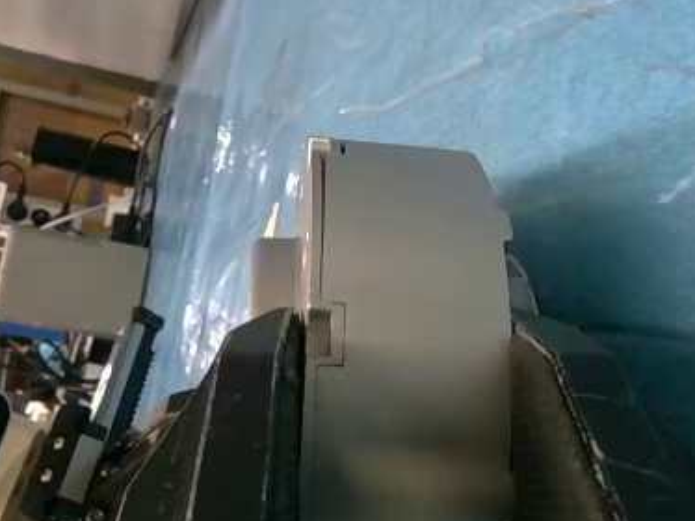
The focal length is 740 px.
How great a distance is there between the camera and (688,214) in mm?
115

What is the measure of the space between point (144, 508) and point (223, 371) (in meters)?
0.017

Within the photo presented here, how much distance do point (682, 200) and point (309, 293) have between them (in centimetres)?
6.5

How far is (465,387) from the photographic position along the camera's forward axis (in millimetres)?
86

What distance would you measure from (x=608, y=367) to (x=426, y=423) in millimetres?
21

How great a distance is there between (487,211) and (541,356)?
0.025 meters

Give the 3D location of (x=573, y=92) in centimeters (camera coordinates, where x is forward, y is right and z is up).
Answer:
(15.1, 4.5, 3.4)

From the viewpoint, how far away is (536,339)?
8.2cm

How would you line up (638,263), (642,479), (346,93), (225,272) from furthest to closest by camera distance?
1. (225,272)
2. (346,93)
3. (638,263)
4. (642,479)

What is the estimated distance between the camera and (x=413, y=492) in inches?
3.33

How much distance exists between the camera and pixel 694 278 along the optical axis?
0.111 meters

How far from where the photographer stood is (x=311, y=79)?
346 mm

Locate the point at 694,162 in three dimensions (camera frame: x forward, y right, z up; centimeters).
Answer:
(11.6, 5.4, 1.5)

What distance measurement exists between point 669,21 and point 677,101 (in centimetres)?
1.6

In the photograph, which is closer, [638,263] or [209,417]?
[209,417]

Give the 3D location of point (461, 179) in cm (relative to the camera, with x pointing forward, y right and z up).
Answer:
(10.2, 1.6, 1.1)

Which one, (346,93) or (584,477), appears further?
(346,93)

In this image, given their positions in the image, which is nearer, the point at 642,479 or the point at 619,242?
the point at 642,479

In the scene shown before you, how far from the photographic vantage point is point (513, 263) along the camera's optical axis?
10.3cm

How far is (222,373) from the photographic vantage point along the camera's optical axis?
0.076 metres

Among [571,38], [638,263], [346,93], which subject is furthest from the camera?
[346,93]

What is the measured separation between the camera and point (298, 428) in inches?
3.16
